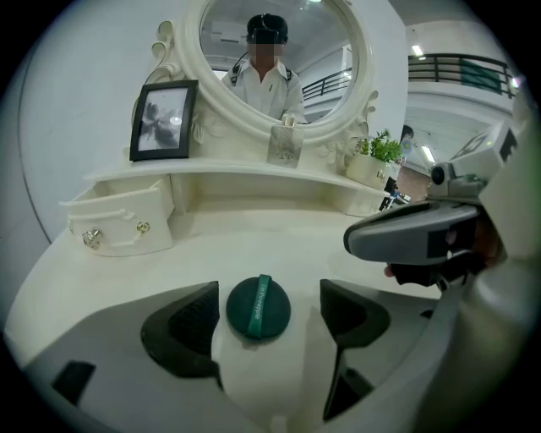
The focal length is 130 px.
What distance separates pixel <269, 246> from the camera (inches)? 7.0 inches
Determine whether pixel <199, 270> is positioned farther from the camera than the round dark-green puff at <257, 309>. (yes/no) yes
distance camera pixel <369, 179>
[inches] 11.3 inches
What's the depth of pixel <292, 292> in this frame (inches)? 4.8 inches
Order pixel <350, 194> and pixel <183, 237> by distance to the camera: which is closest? pixel <183, 237>
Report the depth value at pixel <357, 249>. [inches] 3.5 inches
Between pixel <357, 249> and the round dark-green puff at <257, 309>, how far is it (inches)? 3.5 inches
